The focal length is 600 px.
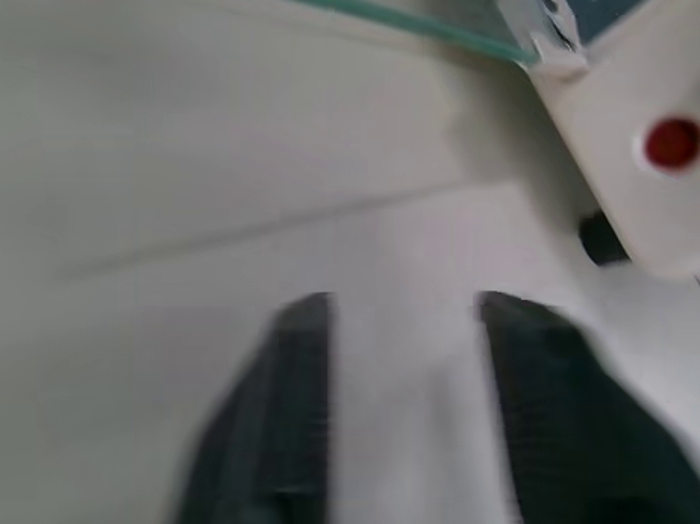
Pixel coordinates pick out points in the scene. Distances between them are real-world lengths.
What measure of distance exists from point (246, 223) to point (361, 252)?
2.7 centimetres

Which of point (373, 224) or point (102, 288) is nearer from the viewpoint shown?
point (102, 288)

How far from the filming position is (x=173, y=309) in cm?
10.4

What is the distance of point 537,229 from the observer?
0.187m

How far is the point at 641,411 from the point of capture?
0.071 m

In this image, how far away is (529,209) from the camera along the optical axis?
0.190m

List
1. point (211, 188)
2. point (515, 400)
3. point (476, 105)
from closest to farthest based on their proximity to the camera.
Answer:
point (515, 400) < point (211, 188) < point (476, 105)

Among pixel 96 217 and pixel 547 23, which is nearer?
pixel 96 217

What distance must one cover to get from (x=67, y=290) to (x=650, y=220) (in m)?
0.144

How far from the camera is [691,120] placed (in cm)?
15.0

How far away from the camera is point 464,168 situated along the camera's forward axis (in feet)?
0.587

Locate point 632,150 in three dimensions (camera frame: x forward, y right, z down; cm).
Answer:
(15.9, 7.3, -2.9)

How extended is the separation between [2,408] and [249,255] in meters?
0.053

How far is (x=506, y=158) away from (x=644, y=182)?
45mm

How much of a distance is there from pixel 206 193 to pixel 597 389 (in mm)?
82

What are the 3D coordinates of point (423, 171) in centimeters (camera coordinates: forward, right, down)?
(16.7, 2.0, -2.5)

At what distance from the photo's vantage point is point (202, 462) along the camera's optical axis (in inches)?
2.51

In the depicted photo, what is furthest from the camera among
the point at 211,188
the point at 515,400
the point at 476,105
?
the point at 476,105

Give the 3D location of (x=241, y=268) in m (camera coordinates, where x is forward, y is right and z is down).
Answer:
(0.117, -0.021, 0.001)

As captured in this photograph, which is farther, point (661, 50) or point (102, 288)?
point (661, 50)

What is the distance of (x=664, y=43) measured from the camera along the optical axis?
0.147 metres

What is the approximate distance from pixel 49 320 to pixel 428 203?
0.101 metres

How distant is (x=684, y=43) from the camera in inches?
5.70
